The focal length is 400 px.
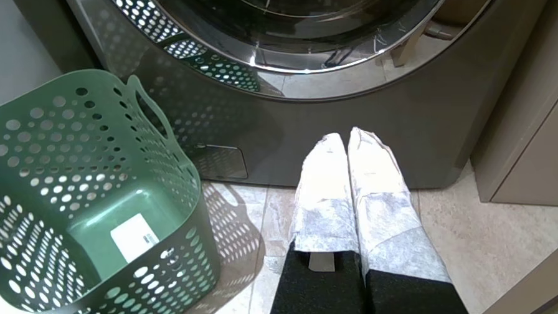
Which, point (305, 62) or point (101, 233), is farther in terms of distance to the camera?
point (101, 233)

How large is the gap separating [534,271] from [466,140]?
0.341 m

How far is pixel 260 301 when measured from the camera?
2.490 ft

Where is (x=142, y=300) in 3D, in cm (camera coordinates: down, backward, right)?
(20.4, -59.3, -19.2)

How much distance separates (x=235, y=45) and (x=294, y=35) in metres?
0.085

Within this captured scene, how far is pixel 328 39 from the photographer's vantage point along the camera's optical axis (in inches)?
22.34

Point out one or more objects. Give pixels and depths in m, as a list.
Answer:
- basket [69, 203]: 0.841 m

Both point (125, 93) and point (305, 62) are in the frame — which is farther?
point (125, 93)

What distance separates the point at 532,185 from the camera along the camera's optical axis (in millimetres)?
757

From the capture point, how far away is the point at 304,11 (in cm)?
54.1

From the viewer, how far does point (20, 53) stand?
69.6 cm

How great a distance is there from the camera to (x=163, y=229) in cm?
85.7

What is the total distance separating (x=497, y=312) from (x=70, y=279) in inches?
27.21

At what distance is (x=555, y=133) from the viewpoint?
634 millimetres

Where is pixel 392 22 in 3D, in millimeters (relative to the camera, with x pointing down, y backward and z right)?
(-180, -532, 152)

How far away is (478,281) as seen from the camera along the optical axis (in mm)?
736

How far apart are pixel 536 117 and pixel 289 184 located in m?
0.487

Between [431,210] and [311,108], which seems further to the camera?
[431,210]
